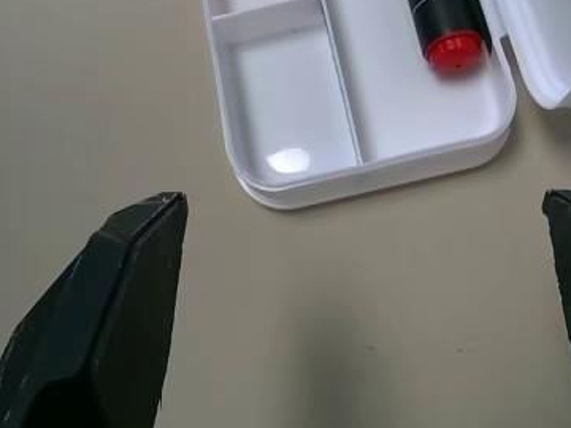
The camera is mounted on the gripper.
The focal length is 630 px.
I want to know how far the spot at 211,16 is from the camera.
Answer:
20.5 centimeters
